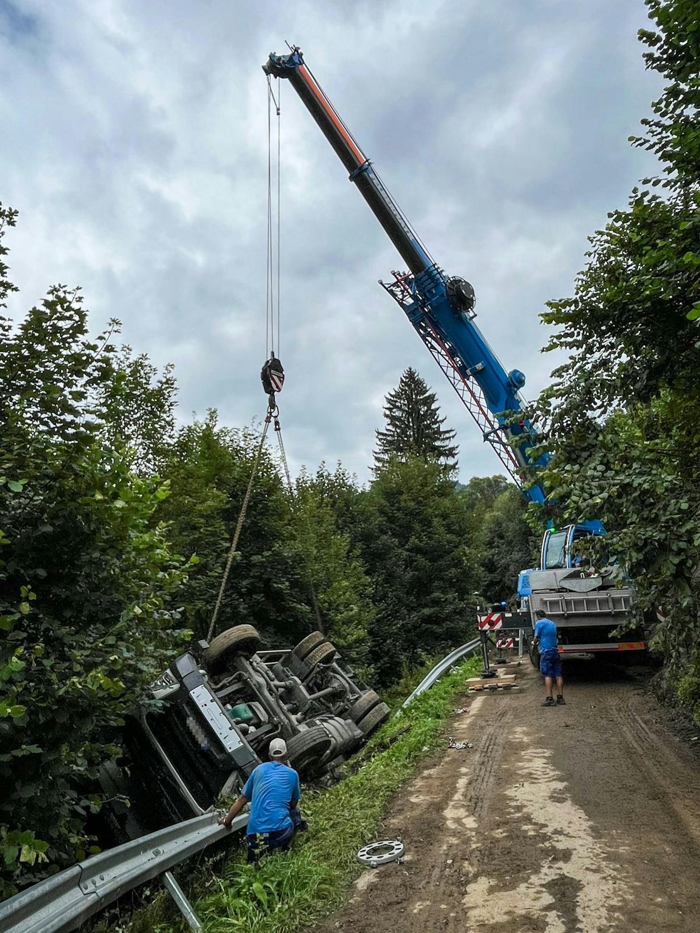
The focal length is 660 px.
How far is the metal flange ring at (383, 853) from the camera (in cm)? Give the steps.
Edges: (357, 860), (404, 846)
Real size: about 37.3 cm
Apparent size = sqrt((404 - 357)^2 + (860 - 846)^2) = 49 px
Distance = focal length * real size / apparent size = 660 * 37.3 / 49 = 502.4 cm
